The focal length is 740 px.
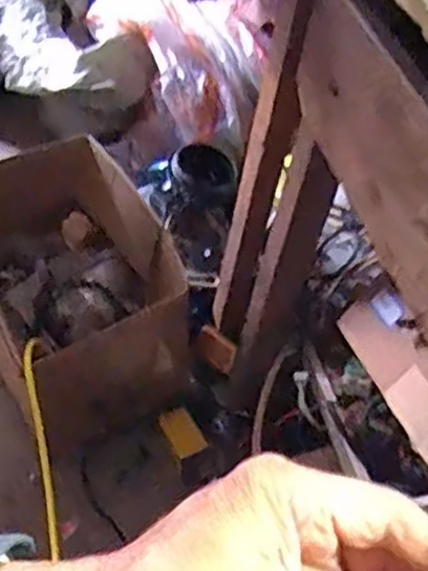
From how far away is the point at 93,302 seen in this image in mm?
1109

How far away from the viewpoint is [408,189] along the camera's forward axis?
51.4 centimetres

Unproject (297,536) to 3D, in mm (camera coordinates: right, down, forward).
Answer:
(28, 86, 259)

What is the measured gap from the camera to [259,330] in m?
0.973

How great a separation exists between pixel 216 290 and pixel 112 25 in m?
0.600

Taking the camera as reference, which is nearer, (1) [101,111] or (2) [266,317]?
(2) [266,317]

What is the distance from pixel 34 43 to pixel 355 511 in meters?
1.261

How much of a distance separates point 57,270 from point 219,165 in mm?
343

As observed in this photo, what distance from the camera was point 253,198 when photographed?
96.4 cm

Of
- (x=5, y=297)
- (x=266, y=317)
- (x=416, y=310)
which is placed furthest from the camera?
(x=5, y=297)

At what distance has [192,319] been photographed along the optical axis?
125.9cm

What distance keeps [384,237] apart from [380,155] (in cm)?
6.2

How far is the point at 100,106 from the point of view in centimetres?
134.9

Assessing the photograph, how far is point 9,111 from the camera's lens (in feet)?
4.521

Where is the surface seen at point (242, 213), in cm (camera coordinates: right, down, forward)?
(3.9, -9.9, 100.4)

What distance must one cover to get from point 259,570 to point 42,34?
1.300 meters

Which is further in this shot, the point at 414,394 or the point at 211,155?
the point at 211,155

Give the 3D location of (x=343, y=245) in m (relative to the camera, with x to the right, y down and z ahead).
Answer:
(0.179, -0.056, 1.021)

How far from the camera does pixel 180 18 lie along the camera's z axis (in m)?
1.311

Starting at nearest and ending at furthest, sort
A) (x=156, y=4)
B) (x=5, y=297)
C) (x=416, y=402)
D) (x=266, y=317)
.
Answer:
(x=416, y=402) → (x=266, y=317) → (x=5, y=297) → (x=156, y=4)

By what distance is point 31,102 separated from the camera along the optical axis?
4.446 ft

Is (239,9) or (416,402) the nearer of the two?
(416,402)

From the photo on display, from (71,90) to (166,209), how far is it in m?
0.275
